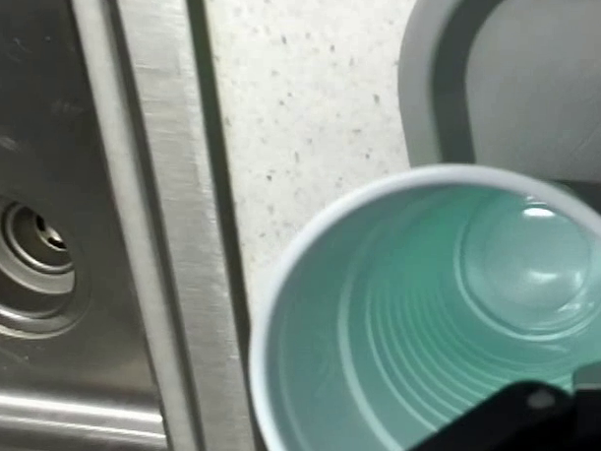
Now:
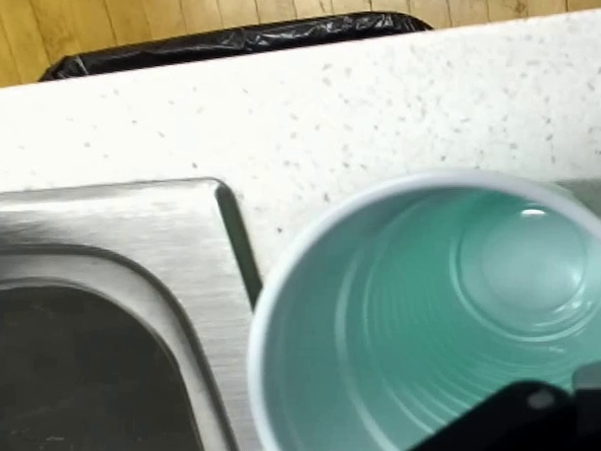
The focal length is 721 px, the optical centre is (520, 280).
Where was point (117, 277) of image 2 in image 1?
out of view
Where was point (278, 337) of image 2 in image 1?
moved
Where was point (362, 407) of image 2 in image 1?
moved
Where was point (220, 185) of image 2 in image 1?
out of view
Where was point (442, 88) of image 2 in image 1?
out of view
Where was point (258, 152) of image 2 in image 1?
out of view
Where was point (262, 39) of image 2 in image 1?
out of view
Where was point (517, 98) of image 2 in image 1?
out of view
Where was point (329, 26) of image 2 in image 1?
out of view
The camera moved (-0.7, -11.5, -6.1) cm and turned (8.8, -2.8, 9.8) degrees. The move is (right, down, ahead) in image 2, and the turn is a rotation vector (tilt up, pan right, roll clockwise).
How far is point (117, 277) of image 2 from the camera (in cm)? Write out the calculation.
In image 1: out of view, so can't triangulate
Estimated depth ≈ 29.9 cm
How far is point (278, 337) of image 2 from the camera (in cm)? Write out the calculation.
In image 1: it moved, so can't triangulate
Estimated depth ≈ 16.9 cm
